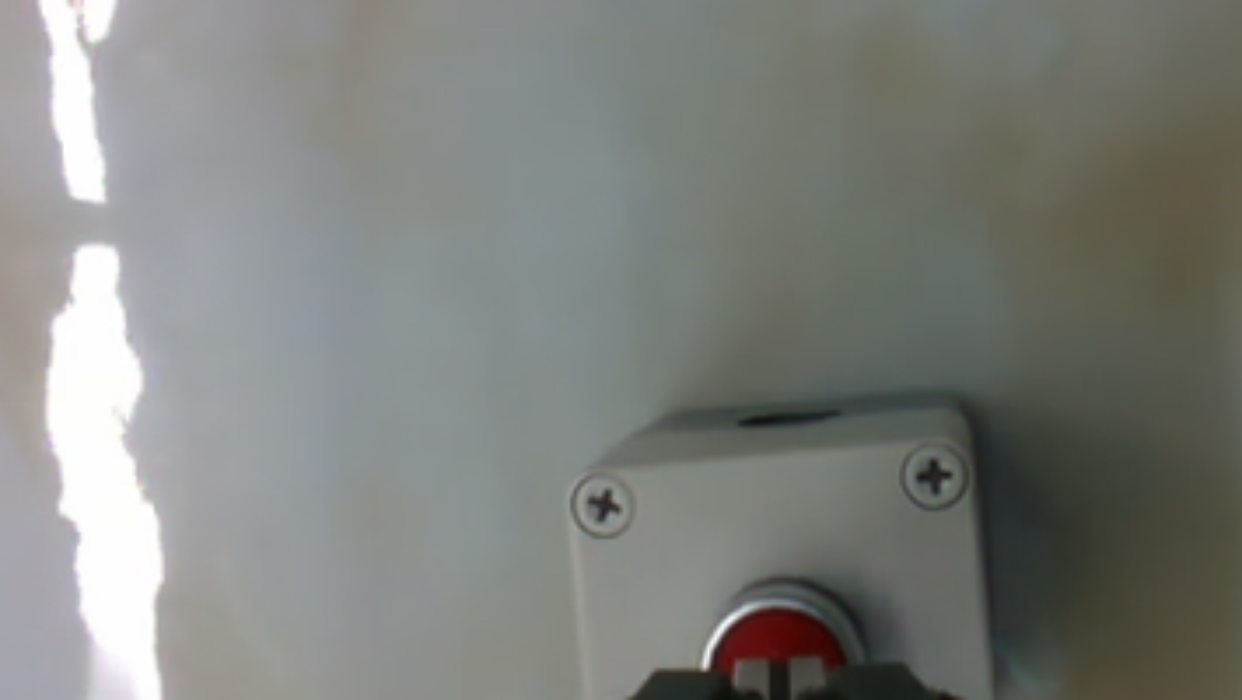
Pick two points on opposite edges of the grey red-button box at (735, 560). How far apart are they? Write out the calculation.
Real span ≈ 7.2 cm
Edge pixels: (573, 569), (985, 547)
Span in the image = √((985 - 573)² + (569 - 547)²) = 413 px
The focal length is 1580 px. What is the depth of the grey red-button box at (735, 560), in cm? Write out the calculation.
Distance from the camera = focal length × real span / span in the image = 1580 × 7.2 / 413 = 27.5 cm
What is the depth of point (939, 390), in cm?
35.6
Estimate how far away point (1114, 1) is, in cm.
35.2
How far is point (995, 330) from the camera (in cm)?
35.5
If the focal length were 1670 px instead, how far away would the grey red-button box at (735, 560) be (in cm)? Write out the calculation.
Distance from the camera = focal length × real span / span in the image = 1670 × 7.2 / 413 = 29.1 cm
